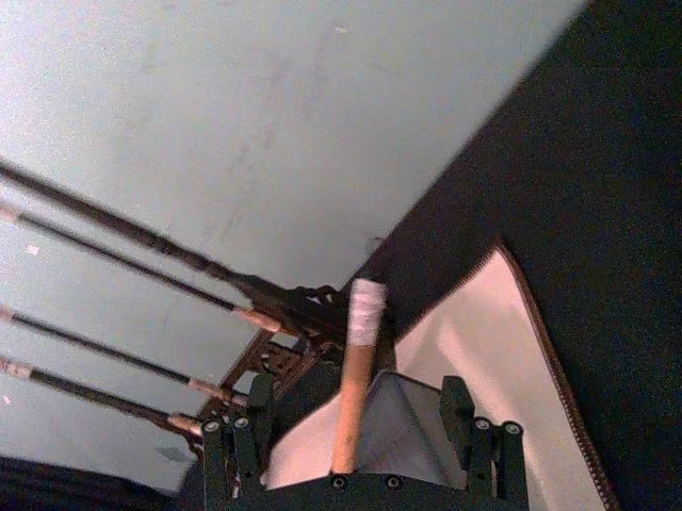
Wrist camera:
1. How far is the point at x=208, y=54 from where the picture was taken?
363 millimetres
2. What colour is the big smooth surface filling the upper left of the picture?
It is a pale bluish grey.
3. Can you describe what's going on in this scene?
A wrist or gripper camera looks past its dark jaws at an orange stick with a pale tip. Several long, thin dark rods stick out to the left in front of a pale grey surface. On the right, a pale cloth-like piece with a dark stitched edge lies against a black area.
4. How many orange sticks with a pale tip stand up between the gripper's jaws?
Just one.
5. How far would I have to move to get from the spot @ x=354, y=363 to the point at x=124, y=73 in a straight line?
341 millimetres
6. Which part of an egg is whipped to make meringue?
The egg white.
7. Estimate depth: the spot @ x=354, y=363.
211 millimetres
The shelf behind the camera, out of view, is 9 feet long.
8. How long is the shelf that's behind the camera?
The shelf is 9 feet long.
